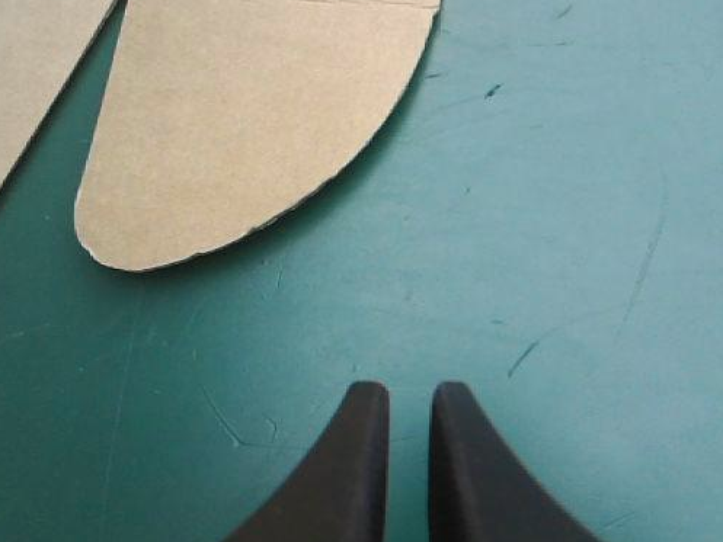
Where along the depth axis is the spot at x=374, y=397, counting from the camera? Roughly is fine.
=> 111 millimeters
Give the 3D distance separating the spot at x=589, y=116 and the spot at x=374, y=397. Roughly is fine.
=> 122 millimeters
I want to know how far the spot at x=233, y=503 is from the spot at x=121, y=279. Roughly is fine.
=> 69 millimeters
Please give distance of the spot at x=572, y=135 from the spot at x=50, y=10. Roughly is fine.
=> 164 millimeters
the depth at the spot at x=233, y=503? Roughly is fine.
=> 188 millimeters
